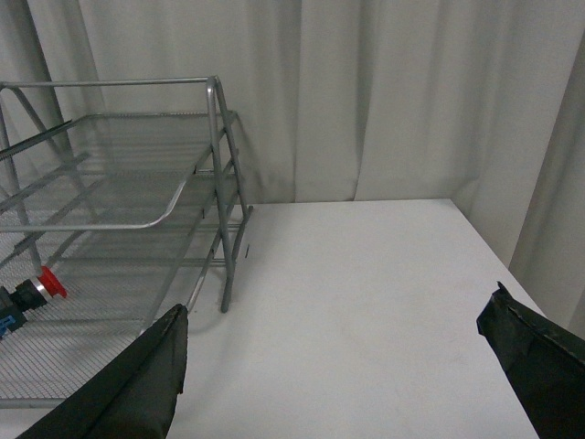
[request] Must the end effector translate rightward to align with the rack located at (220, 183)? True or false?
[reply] false
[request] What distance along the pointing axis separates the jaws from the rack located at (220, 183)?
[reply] around 32.3 cm
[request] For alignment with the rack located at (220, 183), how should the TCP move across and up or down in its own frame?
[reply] 9.5 cm to the left, 10.5 cm down
